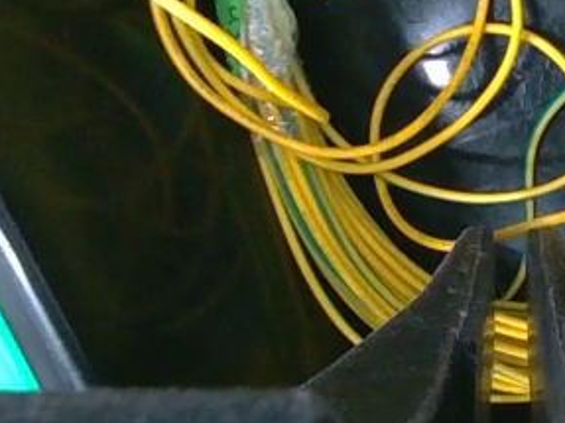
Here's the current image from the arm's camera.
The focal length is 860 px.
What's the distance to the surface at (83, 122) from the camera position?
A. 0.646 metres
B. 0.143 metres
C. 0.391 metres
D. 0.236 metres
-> B
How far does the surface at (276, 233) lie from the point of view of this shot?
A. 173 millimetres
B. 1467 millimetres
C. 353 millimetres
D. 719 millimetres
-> A
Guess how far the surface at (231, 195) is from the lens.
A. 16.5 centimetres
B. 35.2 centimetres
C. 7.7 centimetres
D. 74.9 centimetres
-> A
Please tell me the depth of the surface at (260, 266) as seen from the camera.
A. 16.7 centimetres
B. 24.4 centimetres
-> A
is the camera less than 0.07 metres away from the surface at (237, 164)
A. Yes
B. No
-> B
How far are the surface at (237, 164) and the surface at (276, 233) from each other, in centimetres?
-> 1.6 centimetres
